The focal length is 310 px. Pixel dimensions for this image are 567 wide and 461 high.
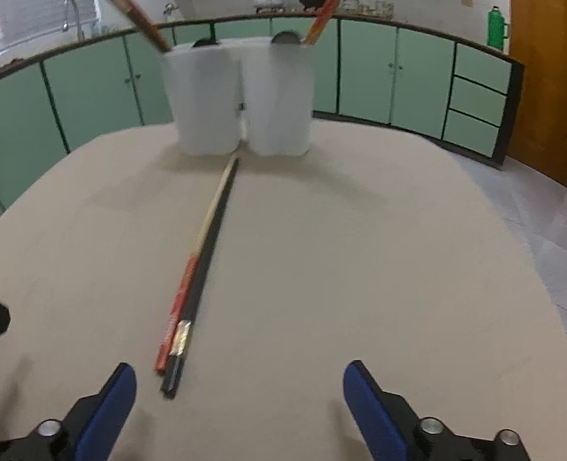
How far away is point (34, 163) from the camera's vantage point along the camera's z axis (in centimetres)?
102.0

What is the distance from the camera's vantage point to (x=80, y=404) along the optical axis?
0.214 feet

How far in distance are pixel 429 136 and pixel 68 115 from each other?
6.824 ft

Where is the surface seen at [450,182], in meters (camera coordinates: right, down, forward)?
(0.185, -0.060, 0.300)

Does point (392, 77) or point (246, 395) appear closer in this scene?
point (246, 395)

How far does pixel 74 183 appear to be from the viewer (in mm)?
302

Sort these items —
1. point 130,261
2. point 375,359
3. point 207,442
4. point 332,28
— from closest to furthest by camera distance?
point 207,442, point 375,359, point 130,261, point 332,28

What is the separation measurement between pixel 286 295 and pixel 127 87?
1692 mm

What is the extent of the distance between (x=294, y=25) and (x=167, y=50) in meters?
1.920

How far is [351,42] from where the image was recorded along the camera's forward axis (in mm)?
1654

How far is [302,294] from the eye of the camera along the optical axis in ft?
0.568

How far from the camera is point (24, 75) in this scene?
82.6 cm

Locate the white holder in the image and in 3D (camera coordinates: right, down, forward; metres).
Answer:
[277, 101], at (-0.003, -0.125, 0.276)

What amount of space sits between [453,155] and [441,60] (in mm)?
615

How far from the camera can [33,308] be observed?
15.5 centimetres

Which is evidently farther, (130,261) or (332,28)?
(332,28)

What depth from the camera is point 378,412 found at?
0.077 m

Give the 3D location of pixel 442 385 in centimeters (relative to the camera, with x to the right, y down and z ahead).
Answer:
(8.5, 7.4, 12.6)
